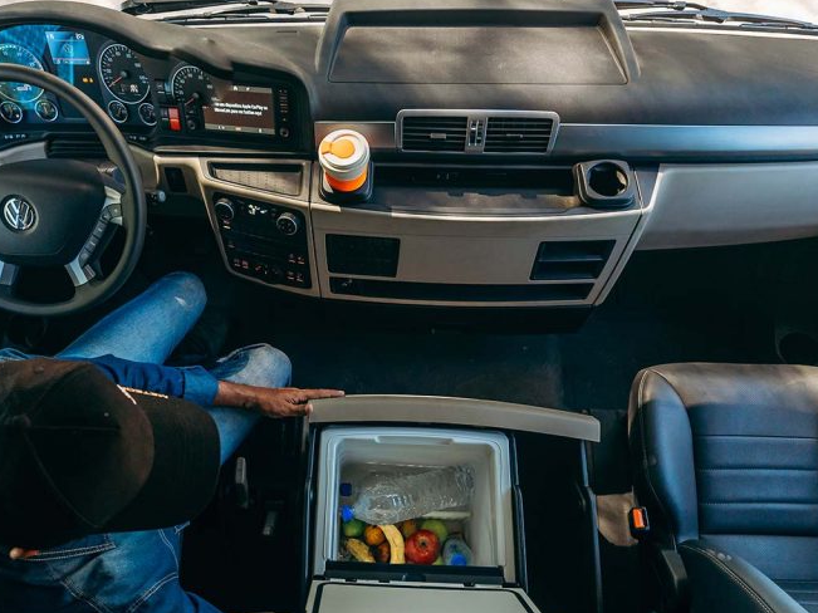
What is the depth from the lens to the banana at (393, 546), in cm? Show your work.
Edges: (389, 524), (400, 564)
True size across the line of sight: about 11.3 cm
Size in pixels = sqrt((400 - 389)^2 + (564 - 524)^2) = 41 px
Focal length: about 610 px
Distance = focal length * true size / size in pixels = 610 * 11.3 / 41 = 168.1 cm
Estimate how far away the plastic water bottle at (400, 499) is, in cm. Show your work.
Edges: (344, 508), (473, 490)
True size across the line of sight: about 38.6 cm
Size in pixels = sqrt((473 - 344)^2 + (508 - 490)^2) = 130 px
Distance = focal length * true size / size in pixels = 610 * 38.6 / 130 = 181.1 cm
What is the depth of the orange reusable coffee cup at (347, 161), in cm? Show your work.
Edges: (343, 129), (343, 194)
True size across the line of sight: about 15.2 cm
Size in pixels = 194 - 129 = 65 px
Distance = focal length * true size / size in pixels = 610 * 15.2 / 65 = 142.6 cm
